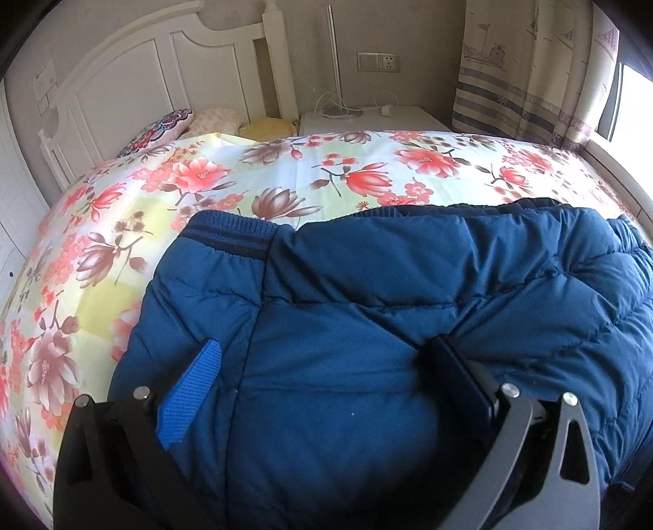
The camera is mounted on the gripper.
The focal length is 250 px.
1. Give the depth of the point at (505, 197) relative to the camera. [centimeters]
That's 21.8 cm.
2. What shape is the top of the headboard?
It is curved like an arch.
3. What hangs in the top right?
It is a light curtain with dark stripes.
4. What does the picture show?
Two black grippers are at a blue padded garment in front of a bed with floral bedding, with a white headboard, a bedside table and a curtained window behind.
